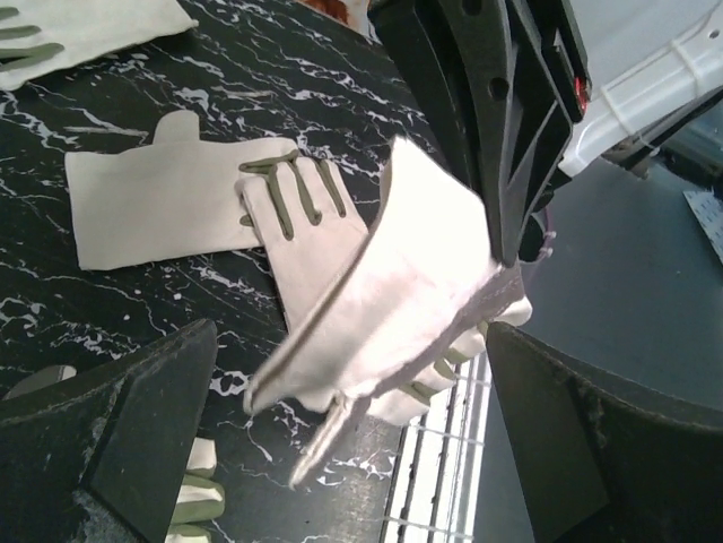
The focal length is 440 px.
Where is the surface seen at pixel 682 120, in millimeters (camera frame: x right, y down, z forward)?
(522, -245, 692)

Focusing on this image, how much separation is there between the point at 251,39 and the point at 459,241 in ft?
1.806

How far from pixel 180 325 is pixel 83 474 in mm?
363

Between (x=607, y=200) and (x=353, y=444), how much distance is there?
1.901 ft

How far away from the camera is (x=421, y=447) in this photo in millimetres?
452

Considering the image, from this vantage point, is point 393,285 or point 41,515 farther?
point 393,285

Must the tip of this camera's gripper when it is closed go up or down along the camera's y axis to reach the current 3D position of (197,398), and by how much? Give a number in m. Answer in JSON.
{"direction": "down", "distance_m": 0.019}

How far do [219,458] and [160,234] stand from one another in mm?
223

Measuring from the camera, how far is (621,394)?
0.084m

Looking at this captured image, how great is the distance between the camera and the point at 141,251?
43.1 cm

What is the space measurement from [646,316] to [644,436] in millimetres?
684

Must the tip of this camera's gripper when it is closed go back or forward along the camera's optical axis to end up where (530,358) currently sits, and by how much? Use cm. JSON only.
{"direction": "back", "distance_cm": 3.5}

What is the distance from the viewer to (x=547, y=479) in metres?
0.104

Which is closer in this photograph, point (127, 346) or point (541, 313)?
point (127, 346)

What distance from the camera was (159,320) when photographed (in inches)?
16.45

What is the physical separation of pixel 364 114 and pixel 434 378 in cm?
42.3

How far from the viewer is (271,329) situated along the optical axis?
45.0 centimetres

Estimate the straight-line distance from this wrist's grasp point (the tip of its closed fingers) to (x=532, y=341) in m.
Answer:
0.058

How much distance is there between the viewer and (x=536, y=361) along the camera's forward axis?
111 mm

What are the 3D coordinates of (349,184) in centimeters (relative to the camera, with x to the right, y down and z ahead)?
(-0.4, -11.4, 55.8)

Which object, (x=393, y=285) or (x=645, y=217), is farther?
(x=645, y=217)

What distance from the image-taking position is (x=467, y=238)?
19.4 centimetres

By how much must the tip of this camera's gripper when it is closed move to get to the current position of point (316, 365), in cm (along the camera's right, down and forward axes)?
(-1.2, 1.4, 1.2)

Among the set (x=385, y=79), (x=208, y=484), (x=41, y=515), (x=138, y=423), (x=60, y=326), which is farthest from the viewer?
(x=385, y=79)

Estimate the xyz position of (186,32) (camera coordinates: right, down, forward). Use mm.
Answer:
(-217, -317, 572)

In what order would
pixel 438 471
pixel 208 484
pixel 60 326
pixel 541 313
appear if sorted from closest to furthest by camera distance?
pixel 208 484
pixel 60 326
pixel 438 471
pixel 541 313

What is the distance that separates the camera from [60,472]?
72 millimetres
